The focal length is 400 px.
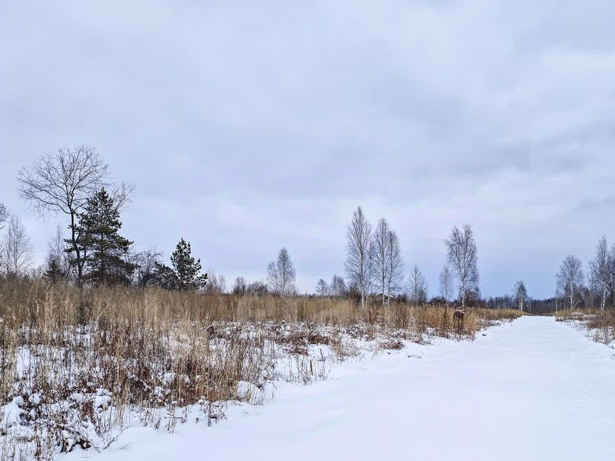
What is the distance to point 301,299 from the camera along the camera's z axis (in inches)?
664

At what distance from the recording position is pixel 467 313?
19235 millimetres

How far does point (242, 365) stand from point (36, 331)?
339 centimetres

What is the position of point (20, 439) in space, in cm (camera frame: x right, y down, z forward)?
(-264, 194, 385)

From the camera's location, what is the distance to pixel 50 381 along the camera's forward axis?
5.09 metres

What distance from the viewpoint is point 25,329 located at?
23.8ft

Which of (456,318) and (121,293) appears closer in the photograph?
(121,293)

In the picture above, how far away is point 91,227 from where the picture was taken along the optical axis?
26.2m

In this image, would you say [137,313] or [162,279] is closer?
[137,313]

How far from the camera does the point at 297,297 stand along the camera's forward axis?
18.4 meters

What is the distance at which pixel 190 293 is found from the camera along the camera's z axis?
15.7 m

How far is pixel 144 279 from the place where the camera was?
2746 centimetres

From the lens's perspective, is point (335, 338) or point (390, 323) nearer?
point (335, 338)

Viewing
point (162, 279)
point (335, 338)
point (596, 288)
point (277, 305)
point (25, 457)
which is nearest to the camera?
point (25, 457)

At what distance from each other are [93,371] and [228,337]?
9.27 feet

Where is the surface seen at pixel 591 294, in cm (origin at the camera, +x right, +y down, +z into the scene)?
(4135, 935, 5584)

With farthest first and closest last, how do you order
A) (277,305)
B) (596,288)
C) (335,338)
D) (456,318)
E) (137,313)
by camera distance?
(596,288) → (456,318) → (277,305) → (335,338) → (137,313)

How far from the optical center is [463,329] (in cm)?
1751

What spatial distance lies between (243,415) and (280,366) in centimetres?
259

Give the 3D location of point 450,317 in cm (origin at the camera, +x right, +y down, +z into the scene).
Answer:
(664, 401, 1805)

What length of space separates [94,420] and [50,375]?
1612mm

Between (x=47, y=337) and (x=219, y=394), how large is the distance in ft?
8.69

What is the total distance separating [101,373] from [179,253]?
3830 centimetres
